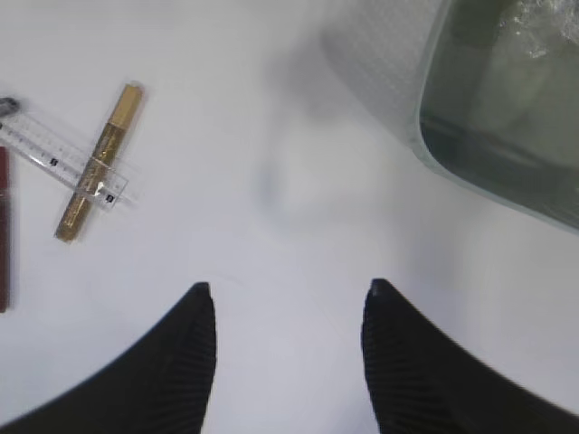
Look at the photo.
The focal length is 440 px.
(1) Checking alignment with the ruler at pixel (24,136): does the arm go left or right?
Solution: left
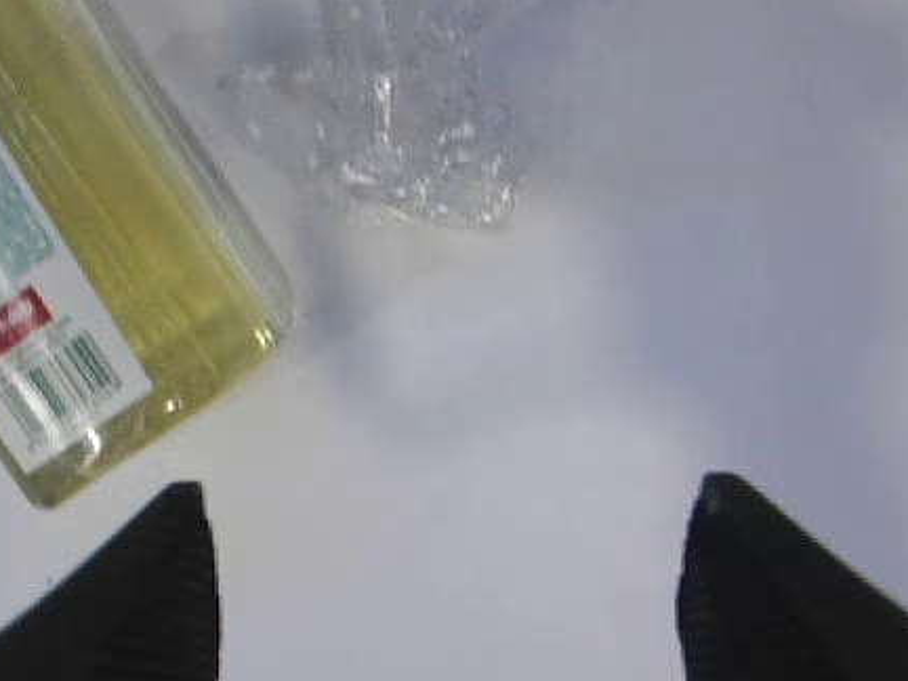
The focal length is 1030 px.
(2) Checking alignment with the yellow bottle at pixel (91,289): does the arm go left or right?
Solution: left
